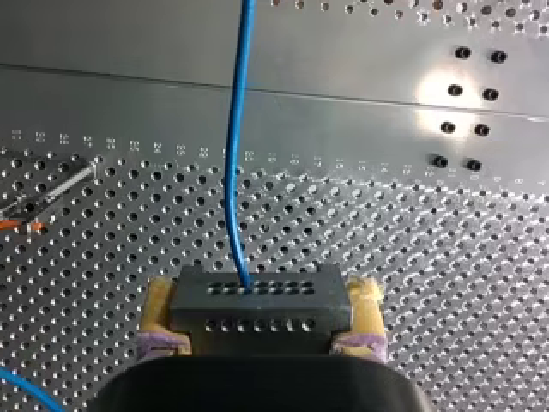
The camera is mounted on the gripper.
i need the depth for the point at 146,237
470 millimeters
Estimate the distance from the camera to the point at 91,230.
466 millimeters
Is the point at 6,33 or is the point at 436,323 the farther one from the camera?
The point at 436,323
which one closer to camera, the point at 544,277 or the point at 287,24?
The point at 287,24
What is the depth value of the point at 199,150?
451 millimeters
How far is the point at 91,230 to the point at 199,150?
125 millimeters
